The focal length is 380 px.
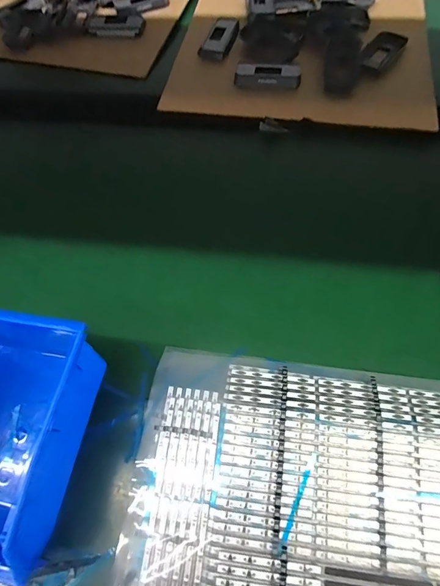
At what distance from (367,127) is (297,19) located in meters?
0.197

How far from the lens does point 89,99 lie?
0.446 m

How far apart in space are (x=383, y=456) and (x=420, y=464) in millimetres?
23

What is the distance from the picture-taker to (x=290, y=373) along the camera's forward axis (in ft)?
0.906

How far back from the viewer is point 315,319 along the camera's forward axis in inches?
12.95

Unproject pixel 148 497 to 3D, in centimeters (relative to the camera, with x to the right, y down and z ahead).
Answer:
(-4.6, 13.2, 24.3)

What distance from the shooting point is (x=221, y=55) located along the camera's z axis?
0.453m

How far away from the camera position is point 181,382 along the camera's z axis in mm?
275

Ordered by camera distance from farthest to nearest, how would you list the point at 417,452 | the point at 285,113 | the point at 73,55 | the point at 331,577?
the point at 73,55 → the point at 285,113 → the point at 417,452 → the point at 331,577

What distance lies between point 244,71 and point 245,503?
1.418 feet

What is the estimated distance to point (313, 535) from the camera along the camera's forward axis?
0.758ft

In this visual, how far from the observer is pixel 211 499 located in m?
0.242

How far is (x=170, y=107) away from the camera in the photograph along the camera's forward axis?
1.387 ft

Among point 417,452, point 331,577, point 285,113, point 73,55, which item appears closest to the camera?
point 331,577

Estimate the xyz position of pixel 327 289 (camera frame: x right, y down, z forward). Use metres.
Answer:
(0.095, -0.003, 0.334)

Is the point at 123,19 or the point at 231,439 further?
the point at 123,19

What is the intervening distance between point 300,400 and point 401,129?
1.007 feet

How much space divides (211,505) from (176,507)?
22 millimetres

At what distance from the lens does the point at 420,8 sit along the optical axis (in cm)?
48.5

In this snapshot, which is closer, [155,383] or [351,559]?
[351,559]

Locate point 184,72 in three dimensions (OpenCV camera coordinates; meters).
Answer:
(-0.043, -0.264, 0.449)

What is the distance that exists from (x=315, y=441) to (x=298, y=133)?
308 millimetres
